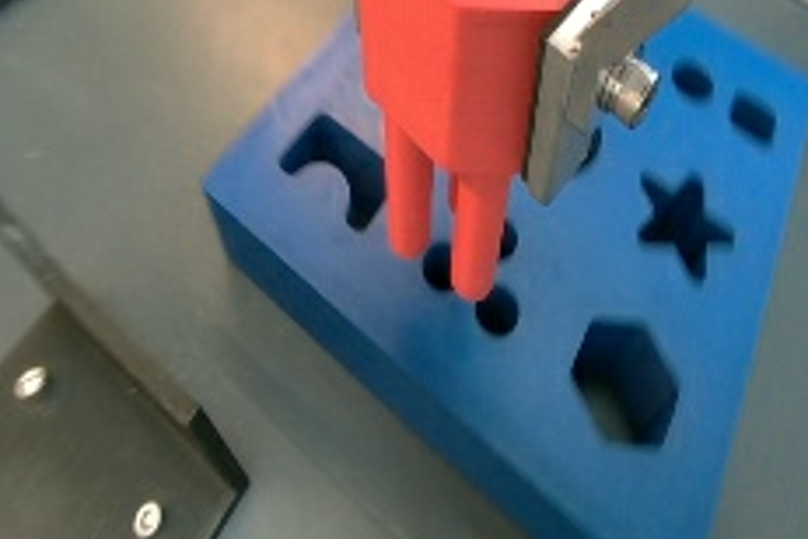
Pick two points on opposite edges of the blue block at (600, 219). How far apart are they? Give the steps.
Real span ~ 23.3 cm
Opposite edges: (414, 424), (753, 51)
Span in the image = sqrt((753 - 414)**2 + (424 - 51)**2) = 504 px
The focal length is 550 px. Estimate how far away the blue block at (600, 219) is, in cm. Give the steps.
Distance = focal length * real span / span in the image = 550 * 23.3 / 504 = 25.4 cm
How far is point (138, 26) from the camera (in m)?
0.344
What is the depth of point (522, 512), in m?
0.216
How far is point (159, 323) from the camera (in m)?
0.261
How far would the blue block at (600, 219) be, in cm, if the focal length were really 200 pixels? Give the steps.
Distance = focal length * real span / span in the image = 200 * 23.3 / 504 = 9.2 cm
